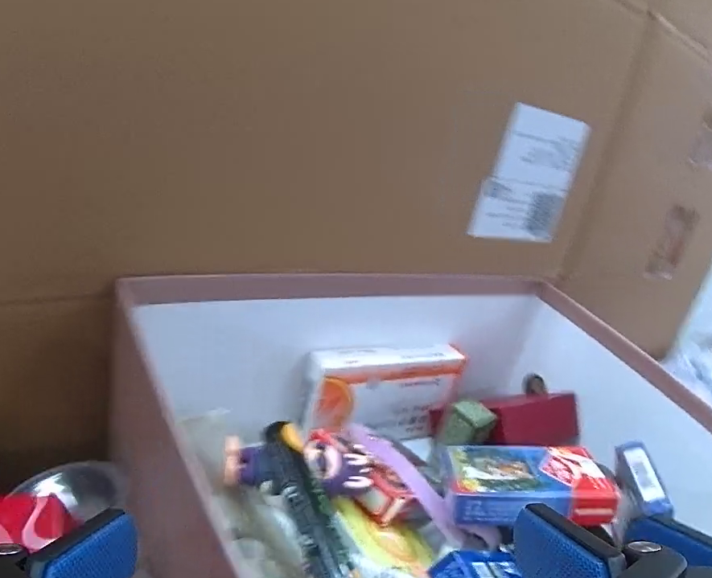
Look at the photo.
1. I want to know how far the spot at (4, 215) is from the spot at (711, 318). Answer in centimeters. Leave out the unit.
84.6
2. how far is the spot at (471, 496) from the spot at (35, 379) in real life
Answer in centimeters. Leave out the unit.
22.7
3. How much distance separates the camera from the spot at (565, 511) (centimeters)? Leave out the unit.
27.9
